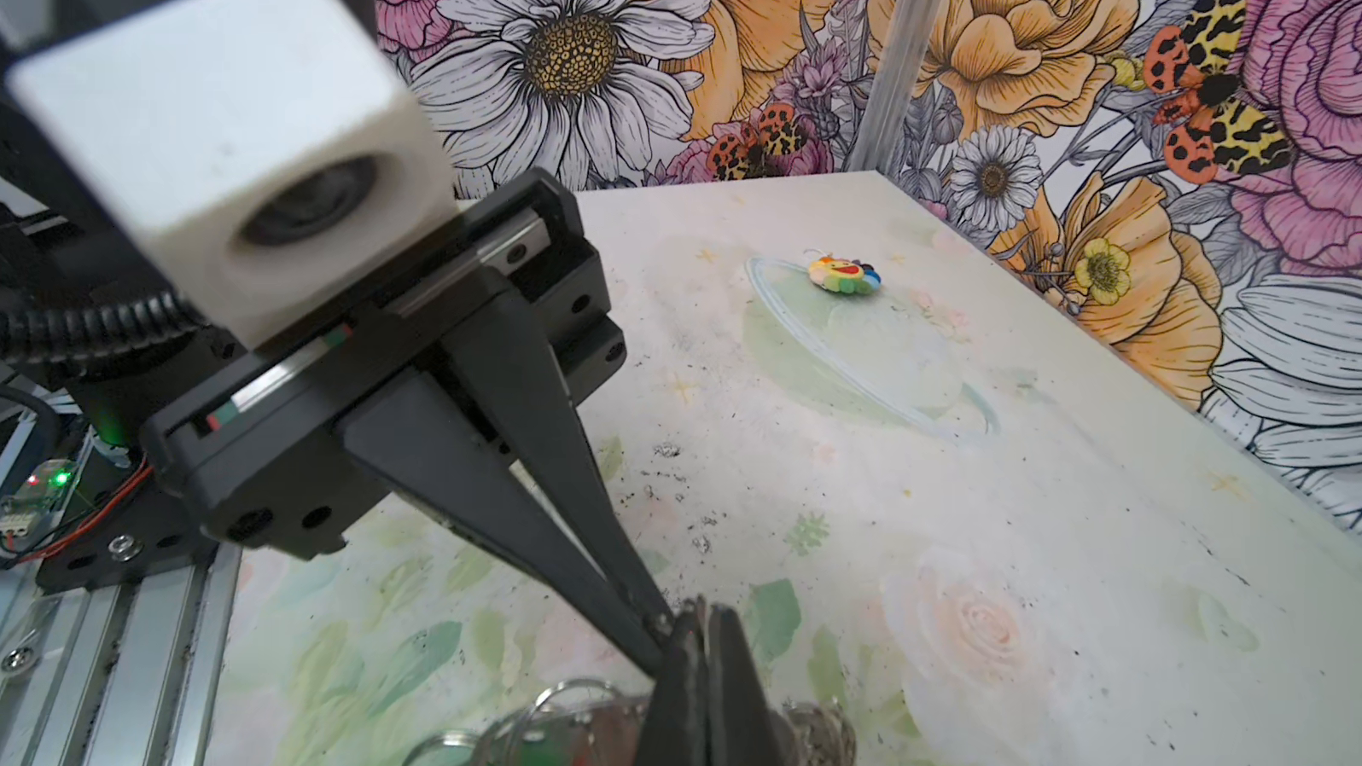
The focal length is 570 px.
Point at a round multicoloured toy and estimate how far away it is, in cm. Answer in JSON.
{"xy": [850, 278], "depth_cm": 56.4}
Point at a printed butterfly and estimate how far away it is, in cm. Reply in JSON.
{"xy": [1225, 136], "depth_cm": 49.5}
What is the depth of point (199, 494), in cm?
11.0
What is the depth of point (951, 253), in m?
0.675
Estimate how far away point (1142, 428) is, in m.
0.486
